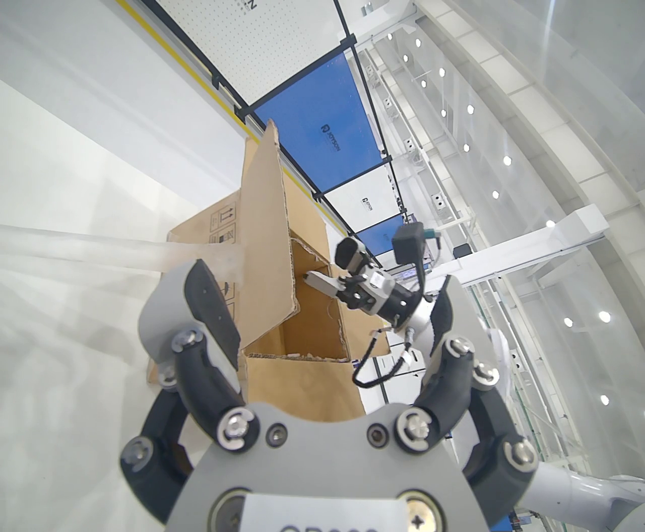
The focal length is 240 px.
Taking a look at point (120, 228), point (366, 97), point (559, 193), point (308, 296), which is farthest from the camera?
point (559, 193)

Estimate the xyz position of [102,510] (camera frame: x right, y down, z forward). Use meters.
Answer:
(-0.227, 0.246, 0.209)

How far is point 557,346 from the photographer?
5365 millimetres

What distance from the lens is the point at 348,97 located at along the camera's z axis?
2196mm

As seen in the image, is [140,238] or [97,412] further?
[140,238]

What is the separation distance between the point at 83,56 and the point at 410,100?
782.1cm

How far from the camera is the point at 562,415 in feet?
16.82

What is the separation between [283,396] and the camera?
0.28 metres

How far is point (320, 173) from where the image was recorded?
301.6 centimetres

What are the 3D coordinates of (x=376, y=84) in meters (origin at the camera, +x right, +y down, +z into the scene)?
(1.304, -4.893, 6.291)

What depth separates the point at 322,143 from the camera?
2.62 meters

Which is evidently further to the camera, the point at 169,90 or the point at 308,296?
the point at 169,90

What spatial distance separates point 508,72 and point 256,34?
19.817 ft

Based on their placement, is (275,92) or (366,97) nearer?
(275,92)

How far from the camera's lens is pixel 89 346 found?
0.838 ft

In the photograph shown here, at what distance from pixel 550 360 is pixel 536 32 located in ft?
22.82

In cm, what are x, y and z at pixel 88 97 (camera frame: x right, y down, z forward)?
(-100.5, -70.7, 91.6)

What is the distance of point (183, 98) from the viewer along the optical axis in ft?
4.87

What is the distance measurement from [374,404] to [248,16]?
3656mm

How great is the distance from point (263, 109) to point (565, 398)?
8135mm

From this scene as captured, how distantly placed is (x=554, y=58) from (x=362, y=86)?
15.271ft

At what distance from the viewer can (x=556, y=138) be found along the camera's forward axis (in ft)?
14.49

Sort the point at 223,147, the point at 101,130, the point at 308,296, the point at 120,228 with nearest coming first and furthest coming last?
the point at 120,228 → the point at 308,296 → the point at 101,130 → the point at 223,147
